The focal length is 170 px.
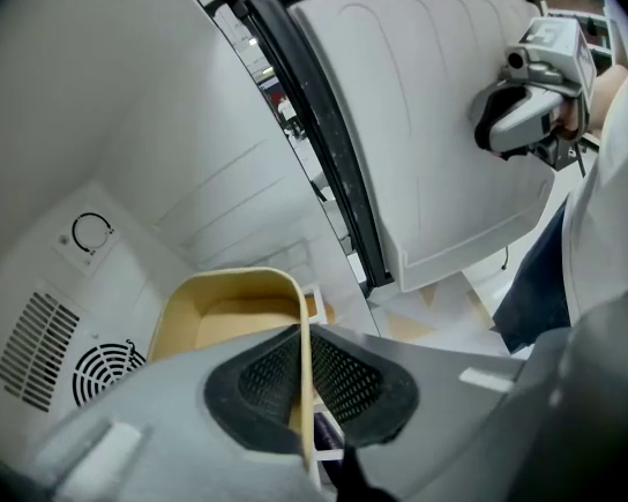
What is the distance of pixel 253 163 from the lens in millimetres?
151

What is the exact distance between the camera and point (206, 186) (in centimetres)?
15.4

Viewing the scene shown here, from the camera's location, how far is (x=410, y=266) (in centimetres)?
28.6

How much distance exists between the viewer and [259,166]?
0.154 metres

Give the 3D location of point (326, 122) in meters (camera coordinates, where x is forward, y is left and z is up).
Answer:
(0.133, -0.012, 0.114)

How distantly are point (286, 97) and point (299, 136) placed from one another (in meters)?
0.037

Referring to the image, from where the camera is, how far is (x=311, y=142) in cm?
14.9

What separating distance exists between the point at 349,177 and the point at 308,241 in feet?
0.328

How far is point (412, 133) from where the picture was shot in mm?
153

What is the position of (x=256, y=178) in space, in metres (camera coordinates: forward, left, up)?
(0.161, 0.057, 0.074)

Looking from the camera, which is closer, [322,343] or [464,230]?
[322,343]

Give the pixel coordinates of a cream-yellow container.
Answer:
(230, 306)

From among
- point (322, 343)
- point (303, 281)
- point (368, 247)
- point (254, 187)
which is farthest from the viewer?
point (303, 281)

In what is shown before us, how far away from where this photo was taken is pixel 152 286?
0.165 m

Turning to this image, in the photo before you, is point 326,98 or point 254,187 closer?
point 326,98

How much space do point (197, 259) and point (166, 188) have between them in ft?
0.349

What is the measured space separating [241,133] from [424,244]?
0.967 ft

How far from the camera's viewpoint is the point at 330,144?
0.148 meters
